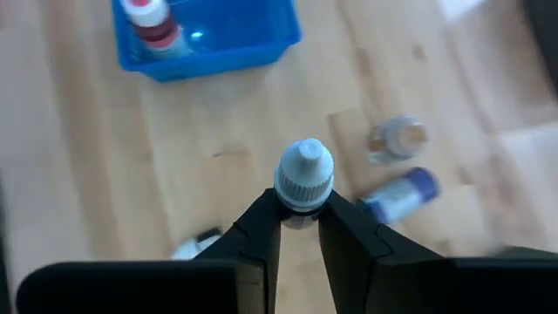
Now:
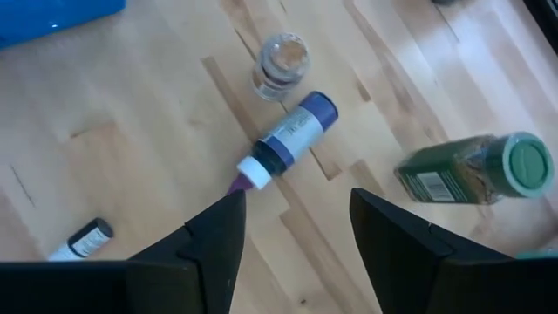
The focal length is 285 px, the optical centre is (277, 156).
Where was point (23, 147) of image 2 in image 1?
[179, 156]
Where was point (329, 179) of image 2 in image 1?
hidden
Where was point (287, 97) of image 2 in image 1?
[392, 165]
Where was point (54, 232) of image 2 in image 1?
[185, 227]
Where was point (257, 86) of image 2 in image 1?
[371, 151]
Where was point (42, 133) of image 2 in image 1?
[194, 148]
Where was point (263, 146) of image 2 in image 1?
[365, 205]
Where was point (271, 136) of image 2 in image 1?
[375, 200]
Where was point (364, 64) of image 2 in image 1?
[472, 150]
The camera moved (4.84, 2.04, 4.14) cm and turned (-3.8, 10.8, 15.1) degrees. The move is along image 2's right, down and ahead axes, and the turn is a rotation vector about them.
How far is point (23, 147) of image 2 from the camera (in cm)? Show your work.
Match in image 1: (179, 156)
Lens distortion: small
Corrected for the turn = (179, 156) rotated by (3.8, -10.8, -15.1) degrees = (116, 172)
Parallax in x = 116 - 23 = 93 px
Pixels from centre = 116 - 277 = -161 px
Depth = (focal length × move right - pixels from centre × move ahead) / parallax = (285 × 4.84 - (-161) × 4.14) / 93 = (1379.4 - (-666.54)) / 93 = 2045.94 / 93 = 22.0 cm
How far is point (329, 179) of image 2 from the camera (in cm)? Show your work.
Match in image 1: hidden, so can't triangulate
Depth by eye ≈ 26.7 cm
